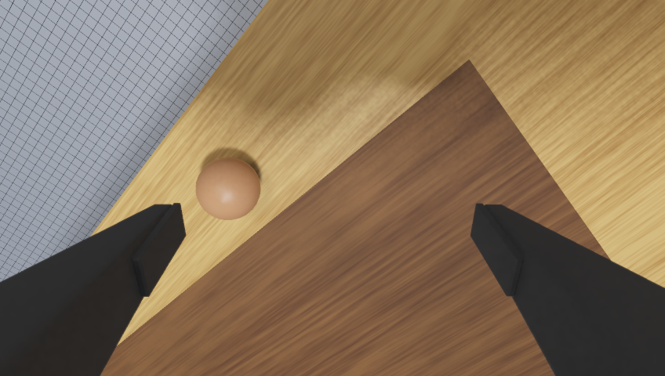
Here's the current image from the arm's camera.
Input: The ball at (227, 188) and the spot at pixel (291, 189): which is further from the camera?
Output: The spot at pixel (291, 189).
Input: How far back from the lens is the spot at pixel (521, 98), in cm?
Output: 25.0 cm.
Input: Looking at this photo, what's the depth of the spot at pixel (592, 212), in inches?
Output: 11.3 in.
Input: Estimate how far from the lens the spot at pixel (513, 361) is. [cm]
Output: 35.1 cm.
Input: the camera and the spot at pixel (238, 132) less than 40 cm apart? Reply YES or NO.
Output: YES.
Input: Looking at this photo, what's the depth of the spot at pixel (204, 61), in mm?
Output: 855 mm.
